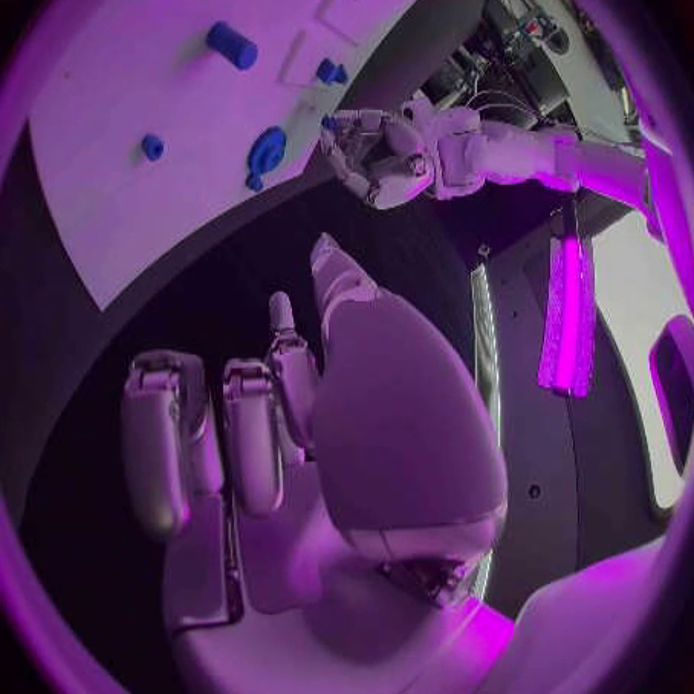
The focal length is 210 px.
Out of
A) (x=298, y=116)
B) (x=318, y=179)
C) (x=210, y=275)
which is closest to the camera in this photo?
(x=298, y=116)

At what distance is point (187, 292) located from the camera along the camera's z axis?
0.257 m

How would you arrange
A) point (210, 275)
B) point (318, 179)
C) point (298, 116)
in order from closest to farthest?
point (298, 116) < point (210, 275) < point (318, 179)

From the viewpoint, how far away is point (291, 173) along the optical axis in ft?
1.057

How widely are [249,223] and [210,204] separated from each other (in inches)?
6.31

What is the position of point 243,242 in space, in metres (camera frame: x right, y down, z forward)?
(-0.194, -0.159, 0.337)

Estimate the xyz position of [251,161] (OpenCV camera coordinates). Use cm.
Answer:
(-11.6, -18.4, 19.5)

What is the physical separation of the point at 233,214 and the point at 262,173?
0.117 metres

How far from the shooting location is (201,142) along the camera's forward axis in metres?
0.119

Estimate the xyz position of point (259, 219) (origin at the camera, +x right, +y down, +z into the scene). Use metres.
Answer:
(-0.179, -0.210, 0.364)

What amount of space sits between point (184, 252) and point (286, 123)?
20.8 cm

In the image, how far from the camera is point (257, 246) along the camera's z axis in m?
0.363

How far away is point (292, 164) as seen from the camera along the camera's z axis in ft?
0.980

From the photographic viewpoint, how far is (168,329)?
0.234 meters

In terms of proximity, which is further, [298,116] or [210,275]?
[210,275]

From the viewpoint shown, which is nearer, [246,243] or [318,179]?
[246,243]

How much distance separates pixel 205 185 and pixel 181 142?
0.218ft

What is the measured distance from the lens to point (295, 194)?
0.449 metres

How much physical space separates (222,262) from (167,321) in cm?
12.6

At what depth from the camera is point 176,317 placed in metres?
0.243

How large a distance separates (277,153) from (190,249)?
0.573 feet

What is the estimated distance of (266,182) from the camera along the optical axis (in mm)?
278
